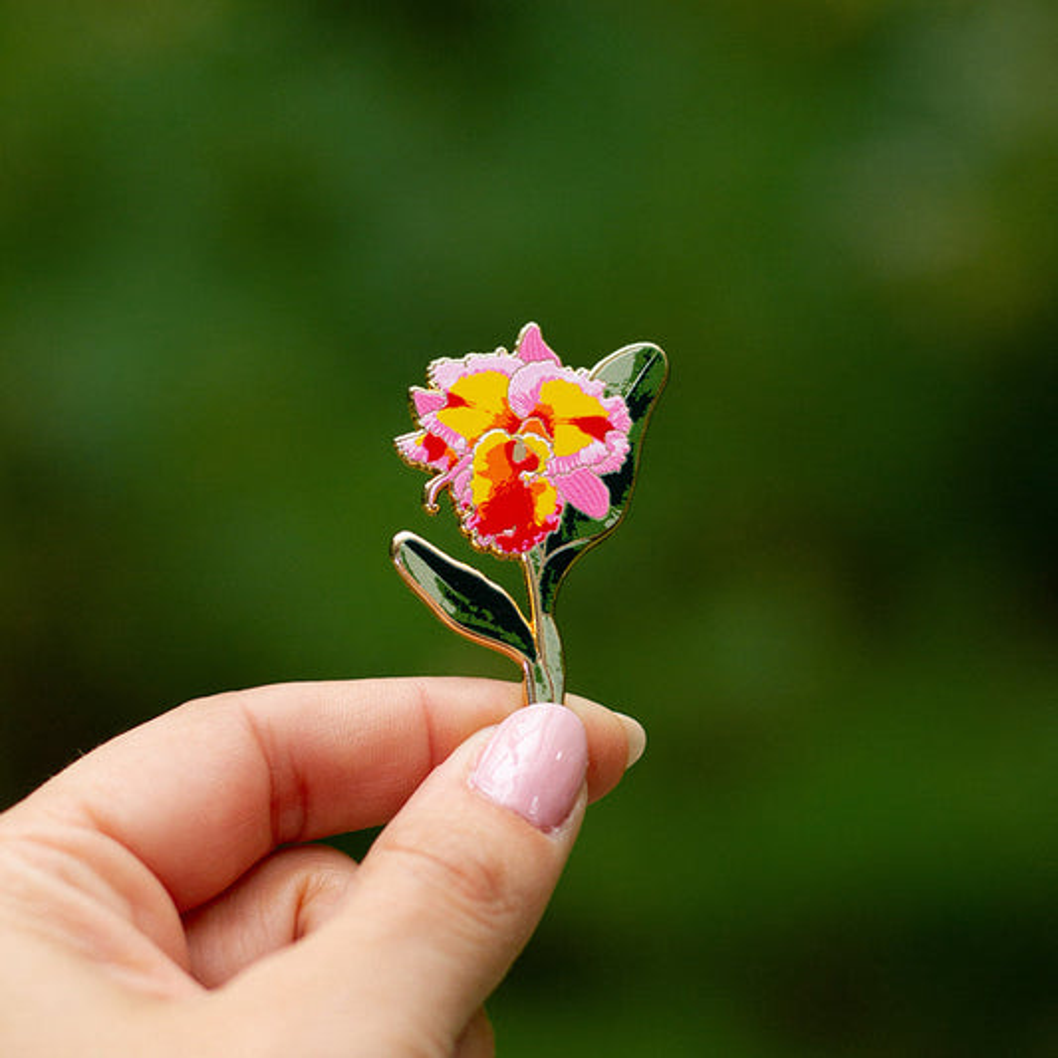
[request] I need the width of the enamel pin near (525, 483).
[reply] About 3.6 cm.
